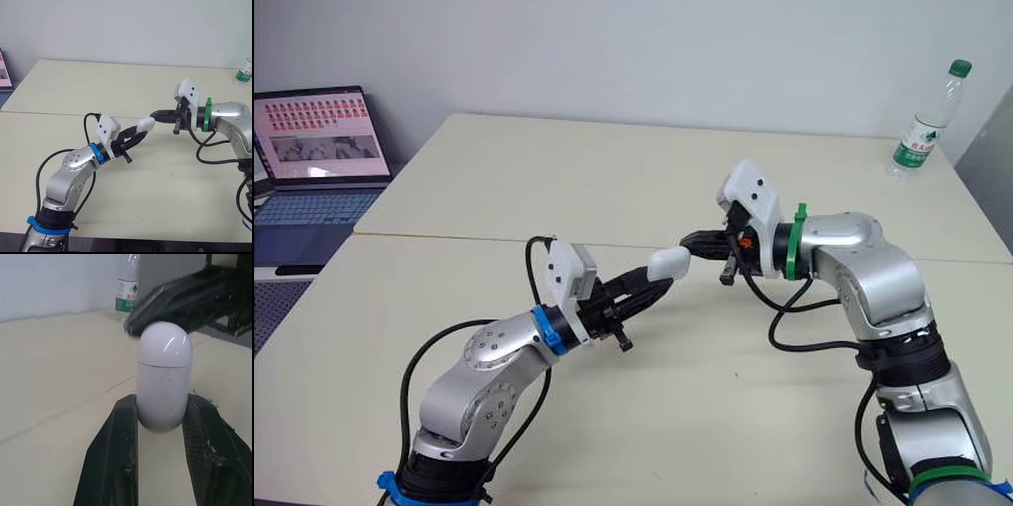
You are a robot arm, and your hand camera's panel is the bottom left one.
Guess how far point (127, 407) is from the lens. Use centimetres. Estimated at 7.9 cm.
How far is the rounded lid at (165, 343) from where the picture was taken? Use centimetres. I'd estimate 7.8 cm.
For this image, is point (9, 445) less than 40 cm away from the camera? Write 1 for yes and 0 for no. 1
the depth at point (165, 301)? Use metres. Maybe 0.100 m.
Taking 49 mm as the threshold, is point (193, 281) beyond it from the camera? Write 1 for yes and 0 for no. 1
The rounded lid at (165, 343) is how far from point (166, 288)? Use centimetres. They're about 4.2 cm apart.
